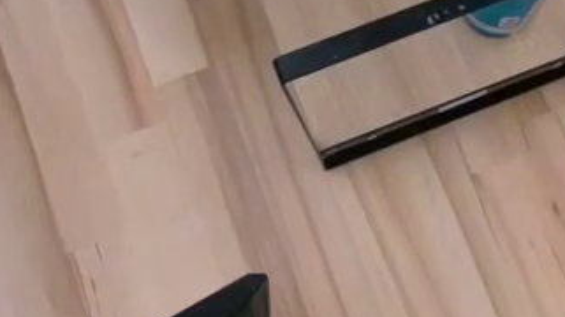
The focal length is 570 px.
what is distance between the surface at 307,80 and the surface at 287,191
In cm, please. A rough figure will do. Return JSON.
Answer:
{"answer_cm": 8}
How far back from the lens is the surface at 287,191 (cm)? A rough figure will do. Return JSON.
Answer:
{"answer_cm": 40}
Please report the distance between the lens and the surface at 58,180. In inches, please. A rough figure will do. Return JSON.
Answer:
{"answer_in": 17}
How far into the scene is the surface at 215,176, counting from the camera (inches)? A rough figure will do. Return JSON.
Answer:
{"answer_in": 16}
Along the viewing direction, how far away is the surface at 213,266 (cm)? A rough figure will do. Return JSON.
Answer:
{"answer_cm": 40}
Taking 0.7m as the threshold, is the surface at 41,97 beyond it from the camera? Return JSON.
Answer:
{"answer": false}
